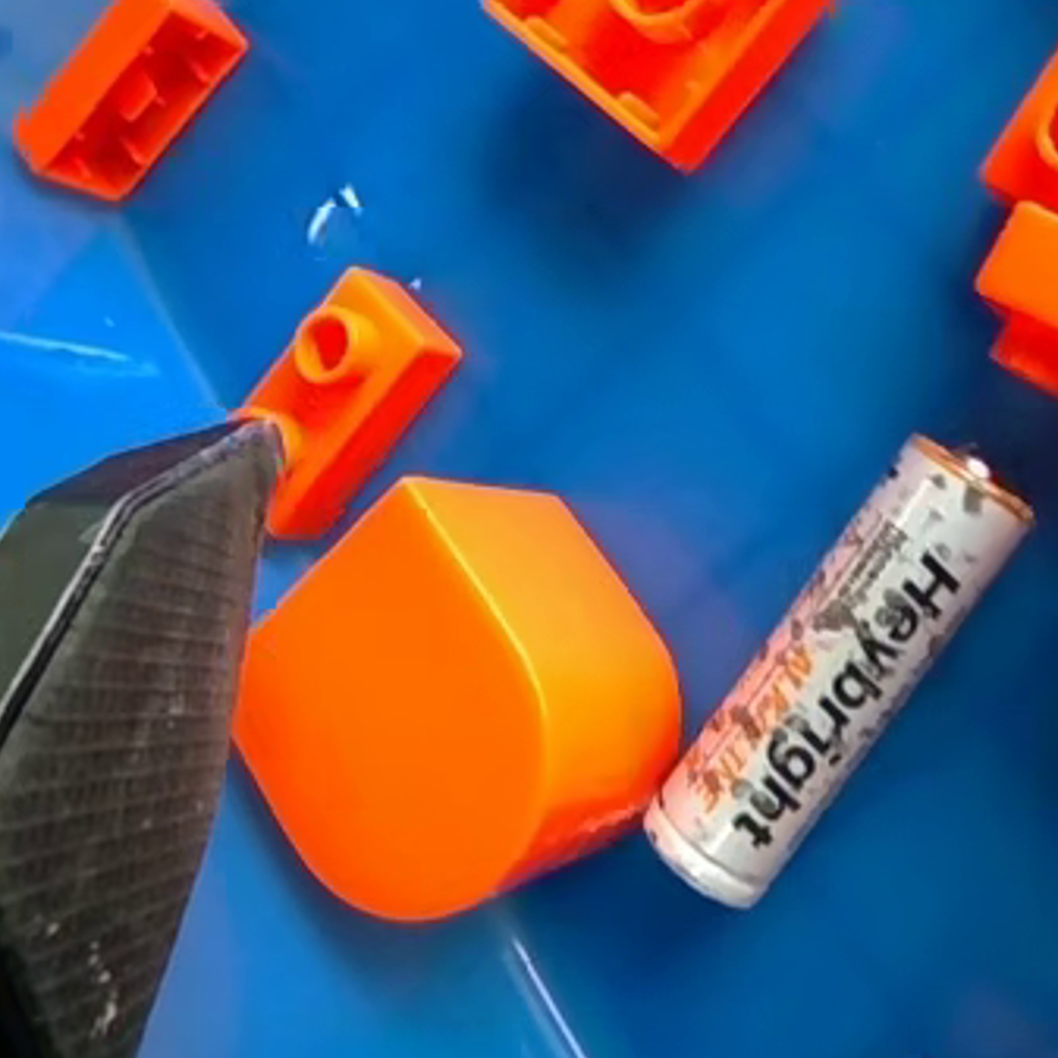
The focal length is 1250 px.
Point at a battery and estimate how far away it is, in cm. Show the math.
Pixel: (937, 529)
Opposite edges: (685, 880), (983, 464)
Span in the image = √((983 - 685)² + (880 - 464)²) = 512 px
Real span ≈ 5.2 cm
Depth = focal length · real span / span in the image = 1250 · 5.2 / 512 = 12.7 cm
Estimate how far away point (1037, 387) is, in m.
0.131
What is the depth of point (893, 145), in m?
0.143
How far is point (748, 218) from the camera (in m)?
0.150
